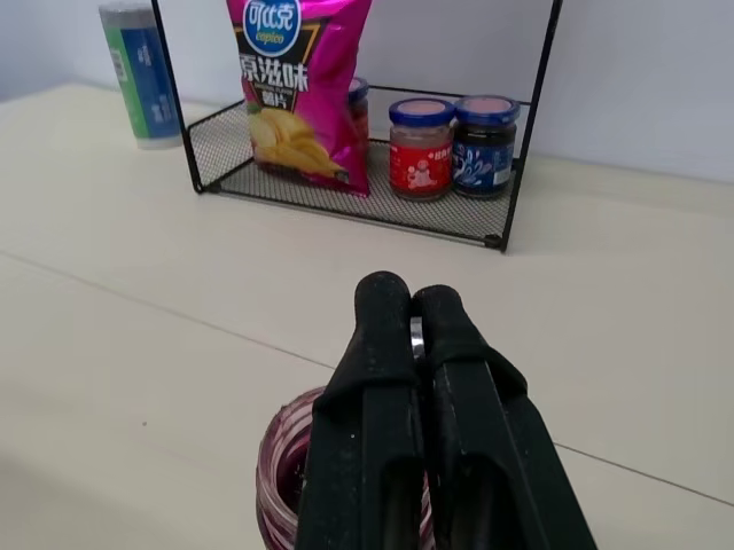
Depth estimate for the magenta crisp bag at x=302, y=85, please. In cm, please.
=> I'd estimate 37.2 centimetres.
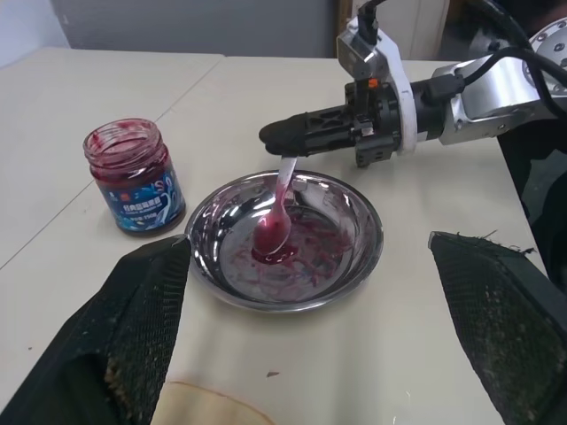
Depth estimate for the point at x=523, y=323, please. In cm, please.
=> I'd estimate 6.4 centimetres.
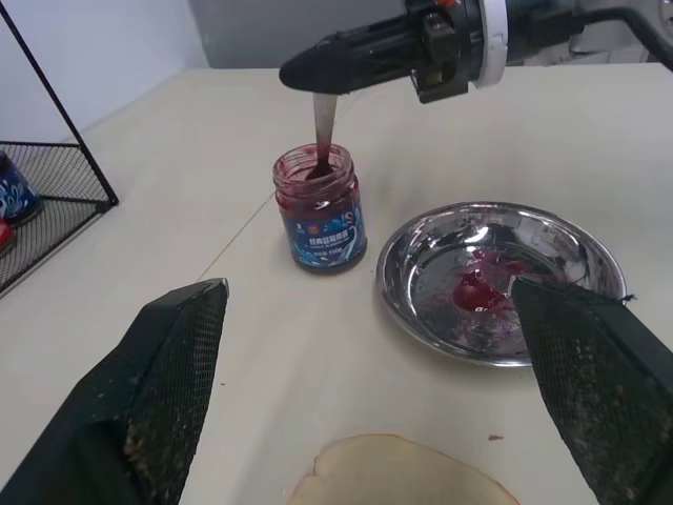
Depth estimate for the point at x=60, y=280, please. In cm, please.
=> I'd estimate 35.6 centimetres.
